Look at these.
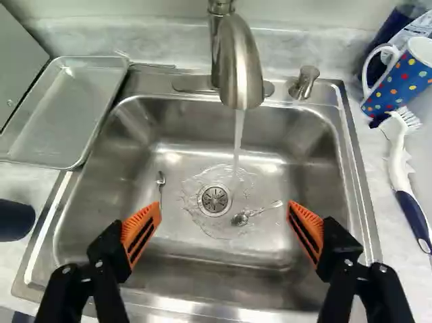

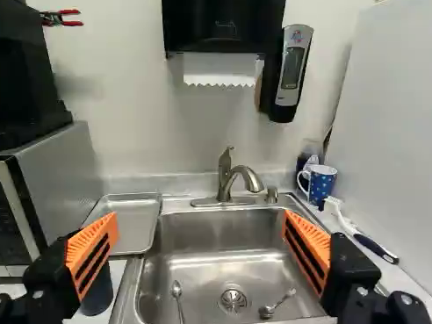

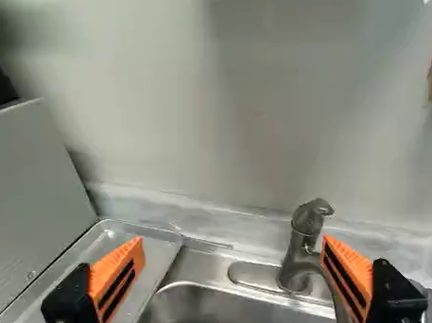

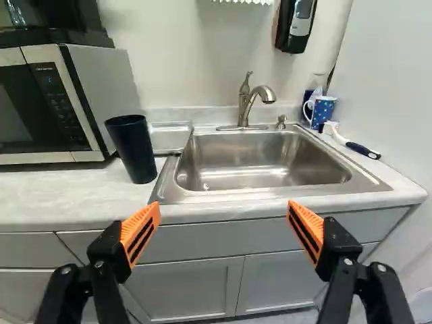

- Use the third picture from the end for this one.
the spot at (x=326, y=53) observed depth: 30.9 in.
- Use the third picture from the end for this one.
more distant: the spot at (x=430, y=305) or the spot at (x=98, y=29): The spot at (x=98, y=29).
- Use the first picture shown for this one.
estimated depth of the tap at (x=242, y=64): 6.5 in.
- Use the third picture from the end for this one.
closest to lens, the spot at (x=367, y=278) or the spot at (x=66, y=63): The spot at (x=367, y=278).
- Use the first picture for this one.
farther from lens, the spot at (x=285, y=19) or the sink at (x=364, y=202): The spot at (x=285, y=19).
